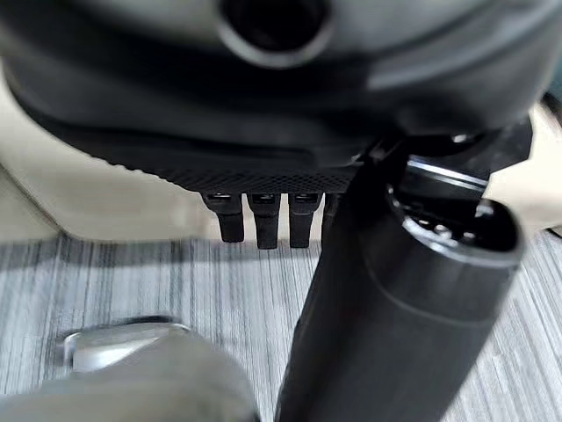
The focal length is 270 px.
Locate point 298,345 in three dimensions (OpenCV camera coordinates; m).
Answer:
(0.001, 0.042, 0.091)

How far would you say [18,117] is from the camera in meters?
0.23

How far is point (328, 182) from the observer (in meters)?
0.09

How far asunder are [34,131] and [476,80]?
0.35m

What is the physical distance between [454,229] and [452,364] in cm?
3.3

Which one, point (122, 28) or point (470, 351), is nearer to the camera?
point (122, 28)

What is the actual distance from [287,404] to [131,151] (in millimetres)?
95

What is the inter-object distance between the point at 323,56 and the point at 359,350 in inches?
2.61

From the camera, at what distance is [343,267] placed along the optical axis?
69 mm

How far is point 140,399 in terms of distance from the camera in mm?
124

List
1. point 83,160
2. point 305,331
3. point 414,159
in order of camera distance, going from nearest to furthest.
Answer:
point 414,159 → point 305,331 → point 83,160

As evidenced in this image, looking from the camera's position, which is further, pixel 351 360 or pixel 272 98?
pixel 351 360

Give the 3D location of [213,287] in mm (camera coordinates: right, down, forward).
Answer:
(-218, 182, 725)

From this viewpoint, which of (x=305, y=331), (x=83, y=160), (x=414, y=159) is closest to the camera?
(x=414, y=159)

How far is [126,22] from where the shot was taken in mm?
40

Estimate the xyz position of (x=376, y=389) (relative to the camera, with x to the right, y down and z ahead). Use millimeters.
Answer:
(22, 45, 71)

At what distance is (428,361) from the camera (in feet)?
0.21

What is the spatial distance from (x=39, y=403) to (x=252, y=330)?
63.2cm

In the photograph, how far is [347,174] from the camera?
0.261 ft

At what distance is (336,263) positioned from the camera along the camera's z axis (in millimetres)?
72

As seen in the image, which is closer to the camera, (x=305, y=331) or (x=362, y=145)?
(x=362, y=145)

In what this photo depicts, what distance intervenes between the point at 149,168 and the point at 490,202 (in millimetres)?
87

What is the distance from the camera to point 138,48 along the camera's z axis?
4.2 cm
